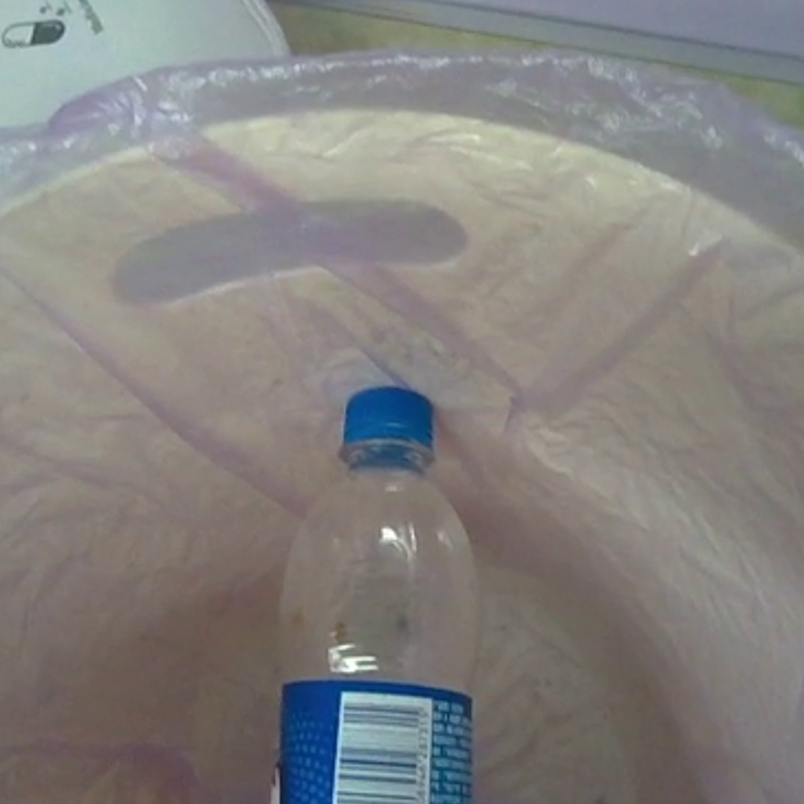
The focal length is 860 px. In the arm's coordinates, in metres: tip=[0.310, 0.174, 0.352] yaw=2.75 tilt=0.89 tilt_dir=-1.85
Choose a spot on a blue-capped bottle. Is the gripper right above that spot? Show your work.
Blue-capped bottle: at (377, 697)
Where the gripper would land: (470, 771)
Offset right in the image ~ -0.022 m
Offset up in the image ~ 0.018 m
Image right, in the arm's axes = (cos(yaw), sin(yaw)) = (cos(2.75), sin(2.75)) = (-0.924, 0.382)
Image up, in the arm's axes = (-sin(yaw), cos(yaw)) = (-0.382, -0.924)
Move = offset right * image right + offset up * image up = -0.022 * (-0.924, 0.382) + 0.018 * (-0.382, -0.924) = (0.013, -0.025) m
Target = tip + move = (0.310, 0.174) + (0.013, -0.025) = (0.323, 0.149) m
Length of the move = sqrt(0.013**2 + (-0.025)**2) = 0.028 m
Lined up (within 0.02 m)? 0.028 >= 0.02, so no
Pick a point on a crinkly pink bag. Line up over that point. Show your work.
Crinkly pink bag: at (725, 432)
Where the gripper would land: (470, 771)
Offset right in the image ~ 0.068 m
Offset up in the image ~ 0.071 m
Image right, in the arm's axes = (cos(yaw), sin(yaw)) = (cos(2.75), sin(2.75)) = (-0.924, 0.382)
Image up, in the arm's axes = (-sin(yaw), cos(yaw)) = (-0.382, -0.924)
Move = offset right * image right + offset up * image up = 0.068 * (-0.924, 0.382) + 0.071 * (-0.382, -0.924) = (-0.090, -0.040) m
Target = tip + move = (0.310, 0.174) + (-0.090, -0.040) = (0.220, 0.134) m
Length of the move = sqrt((-0.090)**2 + (-0.040)**2) = 0.098 m
Lined up to begin with (within 0.02 m)? 0.098 >= 0.02, so no
